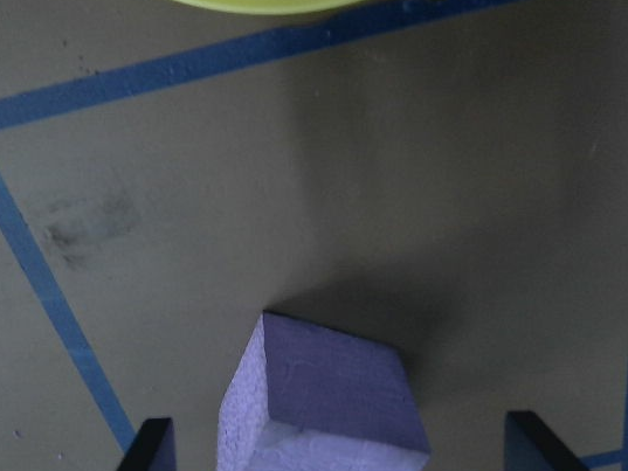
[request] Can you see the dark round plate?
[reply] no
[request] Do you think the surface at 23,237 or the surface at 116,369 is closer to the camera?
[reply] the surface at 23,237
